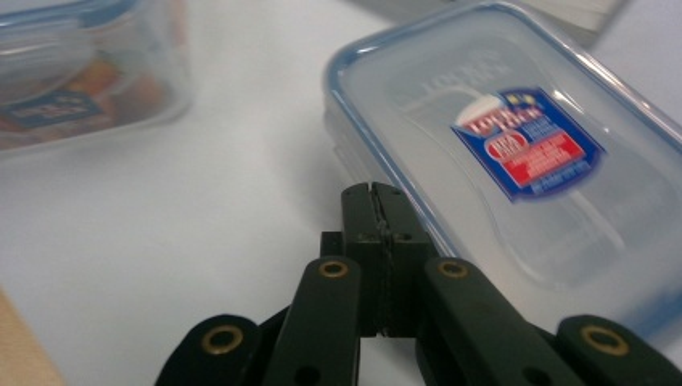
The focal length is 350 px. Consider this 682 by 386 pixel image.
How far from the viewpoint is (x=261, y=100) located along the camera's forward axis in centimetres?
18.6

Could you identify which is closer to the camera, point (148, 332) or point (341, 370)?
point (341, 370)

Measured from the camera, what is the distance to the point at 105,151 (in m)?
0.173

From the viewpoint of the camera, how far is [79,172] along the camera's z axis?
168 mm

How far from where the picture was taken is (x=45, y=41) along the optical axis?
120mm

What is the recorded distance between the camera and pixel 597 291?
0.122 m

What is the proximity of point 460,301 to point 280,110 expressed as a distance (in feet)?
0.480

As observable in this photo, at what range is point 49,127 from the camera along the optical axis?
15.9 centimetres

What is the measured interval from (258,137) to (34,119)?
96mm

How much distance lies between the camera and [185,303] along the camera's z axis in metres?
0.140

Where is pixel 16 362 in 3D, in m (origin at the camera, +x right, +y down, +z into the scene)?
(-0.122, 0.064, 0.131)

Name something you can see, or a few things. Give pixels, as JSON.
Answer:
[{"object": "small lidded container", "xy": [517, 153]}]

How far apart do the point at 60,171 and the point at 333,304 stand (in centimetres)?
17.4

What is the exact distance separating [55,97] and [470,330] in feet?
0.576

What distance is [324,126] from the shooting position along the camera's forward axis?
17.8 centimetres

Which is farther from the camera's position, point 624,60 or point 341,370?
point 624,60

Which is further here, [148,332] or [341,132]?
[341,132]

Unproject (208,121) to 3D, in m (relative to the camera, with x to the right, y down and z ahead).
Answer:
(-0.068, -0.037, 0.181)
